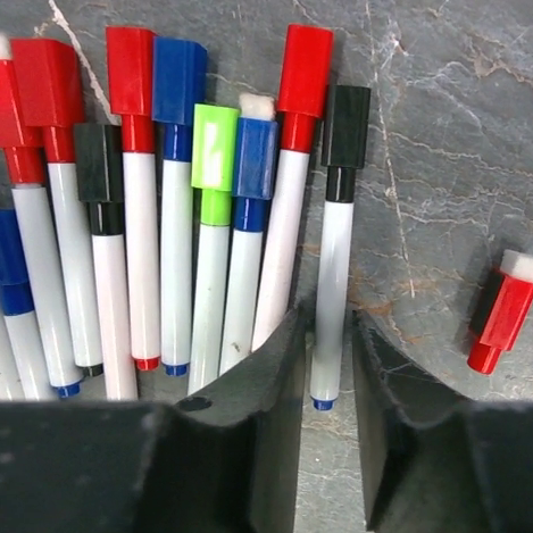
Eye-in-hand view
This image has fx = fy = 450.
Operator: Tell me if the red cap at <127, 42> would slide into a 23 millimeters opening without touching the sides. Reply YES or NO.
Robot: YES
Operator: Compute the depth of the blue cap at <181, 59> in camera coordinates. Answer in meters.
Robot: It's 0.122 meters away.
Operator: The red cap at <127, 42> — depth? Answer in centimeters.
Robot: I'd say 12.2 centimeters.
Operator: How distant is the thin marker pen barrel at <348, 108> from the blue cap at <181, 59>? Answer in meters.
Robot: Best guess: 0.048 meters.
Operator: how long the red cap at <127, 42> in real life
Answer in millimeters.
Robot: Estimated 33 millimeters.
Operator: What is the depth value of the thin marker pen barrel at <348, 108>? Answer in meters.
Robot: Its depth is about 0.126 meters.
